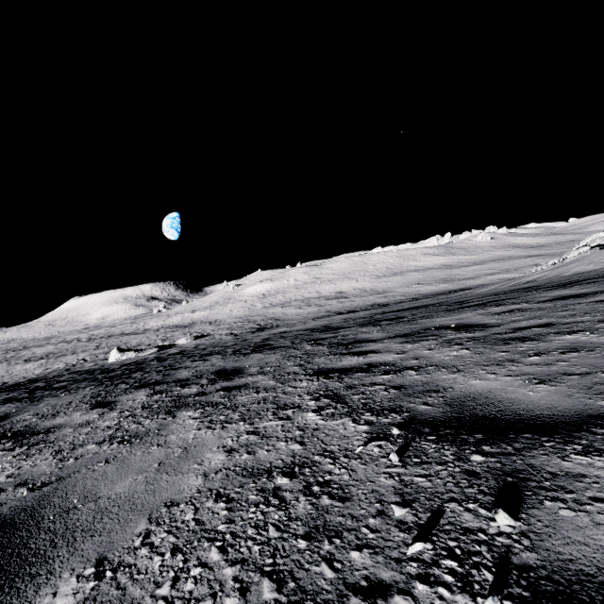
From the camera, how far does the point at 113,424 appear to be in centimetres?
343

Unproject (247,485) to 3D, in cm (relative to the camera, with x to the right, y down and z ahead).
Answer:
(-29, 97, 159)

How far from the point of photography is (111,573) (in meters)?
1.17

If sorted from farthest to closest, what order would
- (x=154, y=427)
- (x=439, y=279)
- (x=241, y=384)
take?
(x=439, y=279)
(x=241, y=384)
(x=154, y=427)

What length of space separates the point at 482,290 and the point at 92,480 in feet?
56.6

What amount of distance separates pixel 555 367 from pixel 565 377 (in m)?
0.28

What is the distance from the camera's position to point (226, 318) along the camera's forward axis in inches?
2074

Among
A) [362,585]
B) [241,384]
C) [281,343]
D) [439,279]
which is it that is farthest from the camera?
[439,279]

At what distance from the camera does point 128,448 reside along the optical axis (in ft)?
8.29

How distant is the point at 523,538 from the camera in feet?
3.15

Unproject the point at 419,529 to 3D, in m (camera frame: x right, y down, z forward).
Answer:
(0.42, 0.81, 1.08)

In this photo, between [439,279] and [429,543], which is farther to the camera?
[439,279]

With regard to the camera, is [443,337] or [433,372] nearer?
[433,372]

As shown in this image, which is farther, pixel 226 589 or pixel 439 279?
pixel 439 279

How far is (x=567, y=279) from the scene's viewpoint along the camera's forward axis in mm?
8719

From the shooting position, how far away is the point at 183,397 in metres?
4.07

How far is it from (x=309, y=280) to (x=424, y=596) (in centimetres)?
7335

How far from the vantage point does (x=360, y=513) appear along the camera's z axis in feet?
3.99

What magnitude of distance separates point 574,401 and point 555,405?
0.11m

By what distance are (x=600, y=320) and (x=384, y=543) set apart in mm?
4188

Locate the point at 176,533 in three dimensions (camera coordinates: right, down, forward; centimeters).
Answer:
(-55, 102, 133)

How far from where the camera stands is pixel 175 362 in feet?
32.1

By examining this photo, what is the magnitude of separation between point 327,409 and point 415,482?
3.94 feet
